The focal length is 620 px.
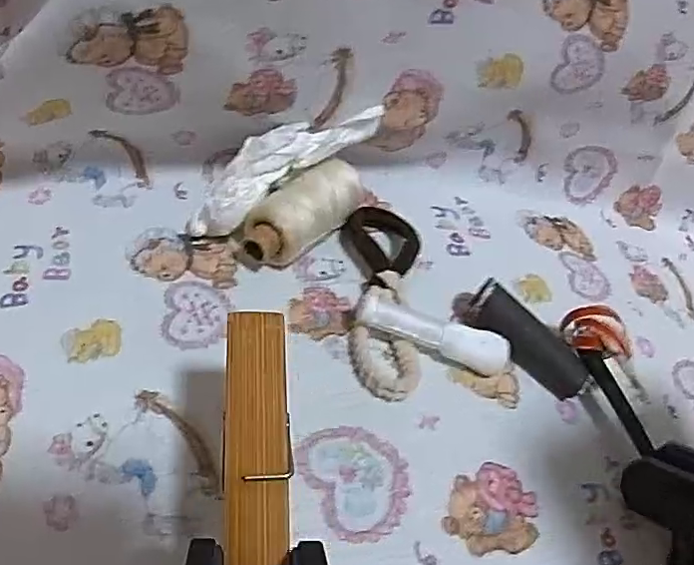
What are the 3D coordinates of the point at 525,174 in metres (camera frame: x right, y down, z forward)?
(0.086, -0.054, 0.285)

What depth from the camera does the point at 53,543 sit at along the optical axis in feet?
0.434

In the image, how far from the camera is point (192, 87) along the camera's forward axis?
0.196 metres

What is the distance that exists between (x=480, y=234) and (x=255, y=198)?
0.101 meters

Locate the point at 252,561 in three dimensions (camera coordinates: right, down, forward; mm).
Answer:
(-18, 55, 111)

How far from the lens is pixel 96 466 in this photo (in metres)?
0.150

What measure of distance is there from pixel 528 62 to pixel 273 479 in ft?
0.614

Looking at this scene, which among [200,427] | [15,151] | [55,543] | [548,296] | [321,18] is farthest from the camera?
[548,296]

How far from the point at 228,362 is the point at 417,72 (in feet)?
0.459

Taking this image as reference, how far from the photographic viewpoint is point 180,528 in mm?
145

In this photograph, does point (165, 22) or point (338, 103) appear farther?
point (338, 103)

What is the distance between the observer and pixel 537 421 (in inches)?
7.82

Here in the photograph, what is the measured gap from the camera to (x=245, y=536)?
11.3 centimetres

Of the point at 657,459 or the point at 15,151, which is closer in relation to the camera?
the point at 657,459

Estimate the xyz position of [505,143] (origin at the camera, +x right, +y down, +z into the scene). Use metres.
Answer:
(0.072, -0.064, 0.266)

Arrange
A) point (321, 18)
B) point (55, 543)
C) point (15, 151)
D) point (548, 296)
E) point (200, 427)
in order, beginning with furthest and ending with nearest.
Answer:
point (548, 296) → point (15, 151) → point (321, 18) → point (200, 427) → point (55, 543)

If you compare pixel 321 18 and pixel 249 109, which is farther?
pixel 249 109

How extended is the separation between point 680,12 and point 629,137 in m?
0.072

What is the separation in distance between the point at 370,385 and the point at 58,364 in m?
0.097

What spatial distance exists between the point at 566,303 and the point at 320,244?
104 millimetres

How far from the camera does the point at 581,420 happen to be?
20.4 cm

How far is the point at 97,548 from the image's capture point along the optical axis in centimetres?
13.5

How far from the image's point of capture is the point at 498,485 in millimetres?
178
